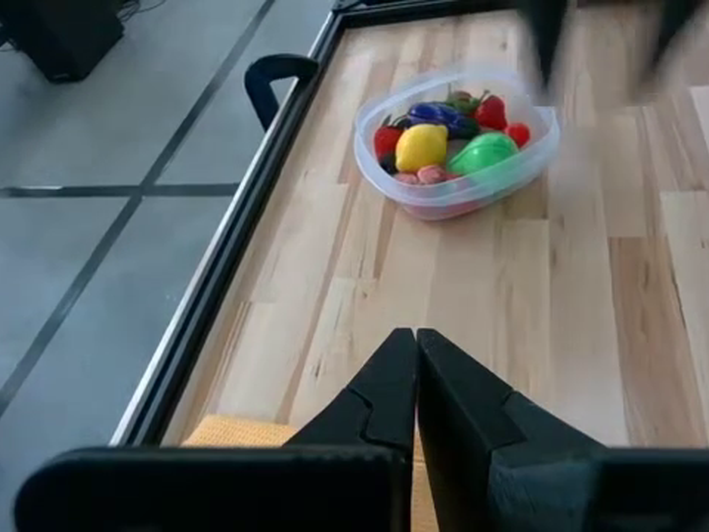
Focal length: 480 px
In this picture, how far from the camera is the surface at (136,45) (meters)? About 3.289 meters.
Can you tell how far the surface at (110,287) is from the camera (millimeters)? It's roughly 1795 millimeters from the lens.
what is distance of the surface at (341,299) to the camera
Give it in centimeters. The surface at (341,299) sits about 40.1 centimeters away.
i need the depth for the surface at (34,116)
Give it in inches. The surface at (34,116) sits about 115.8 inches away.
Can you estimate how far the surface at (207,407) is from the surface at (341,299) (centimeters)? Roughly 13.4 centimeters.
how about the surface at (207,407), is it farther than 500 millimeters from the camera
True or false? False.
